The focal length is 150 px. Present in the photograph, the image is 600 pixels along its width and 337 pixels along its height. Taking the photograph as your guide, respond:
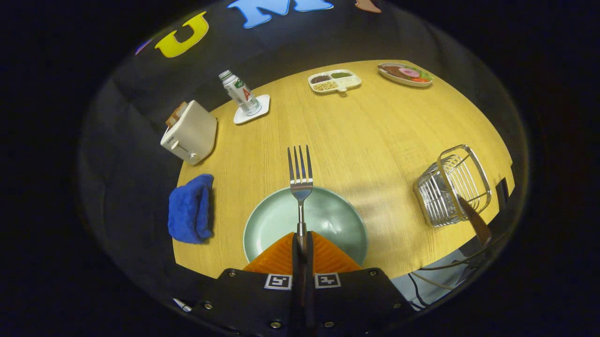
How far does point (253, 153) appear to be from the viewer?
34.3cm

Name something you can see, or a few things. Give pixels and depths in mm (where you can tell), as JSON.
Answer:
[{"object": "bottle", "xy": [240, 92], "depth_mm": 338}, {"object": "silver fork", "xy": [300, 175]}, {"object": "wire cutlery holder", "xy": [445, 187]}, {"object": "white toaster", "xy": [190, 133], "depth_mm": 314}, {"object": "blue cloth", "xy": [190, 208], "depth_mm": 235}, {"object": "slim handle", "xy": [474, 221]}]

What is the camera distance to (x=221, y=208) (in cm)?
29.1

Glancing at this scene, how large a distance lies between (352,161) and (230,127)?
1.323 feet

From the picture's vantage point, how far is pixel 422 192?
0.167 m

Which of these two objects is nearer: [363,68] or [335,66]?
[363,68]

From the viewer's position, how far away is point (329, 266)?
0.082 meters

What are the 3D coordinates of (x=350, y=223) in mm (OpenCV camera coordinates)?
(64, 77, 195)

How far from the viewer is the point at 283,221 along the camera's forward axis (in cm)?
23.2

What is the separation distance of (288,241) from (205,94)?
0.751m

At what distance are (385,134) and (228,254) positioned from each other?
40.5 centimetres

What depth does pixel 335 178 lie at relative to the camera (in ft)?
0.826

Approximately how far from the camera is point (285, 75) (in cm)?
54.3

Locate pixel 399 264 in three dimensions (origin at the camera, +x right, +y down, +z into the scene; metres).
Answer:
(0.132, 0.143, 0.145)

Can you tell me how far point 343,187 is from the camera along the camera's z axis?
0.240 metres

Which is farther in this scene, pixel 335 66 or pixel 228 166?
pixel 335 66

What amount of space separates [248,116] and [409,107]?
0.456 metres
